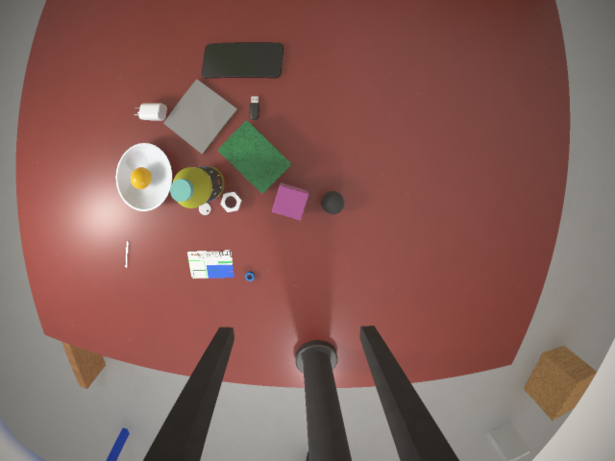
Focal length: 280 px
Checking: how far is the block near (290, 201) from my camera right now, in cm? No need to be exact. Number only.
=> 42
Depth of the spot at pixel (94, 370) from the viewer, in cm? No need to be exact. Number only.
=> 123
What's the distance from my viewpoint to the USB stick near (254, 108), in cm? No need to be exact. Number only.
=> 43
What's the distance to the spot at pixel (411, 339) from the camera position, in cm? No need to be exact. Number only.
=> 56
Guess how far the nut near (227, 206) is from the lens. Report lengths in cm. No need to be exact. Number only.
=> 46
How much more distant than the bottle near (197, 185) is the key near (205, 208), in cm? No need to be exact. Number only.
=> 11
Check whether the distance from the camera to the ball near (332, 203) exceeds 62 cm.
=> no
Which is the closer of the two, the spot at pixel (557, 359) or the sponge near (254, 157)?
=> sponge near (254, 157)
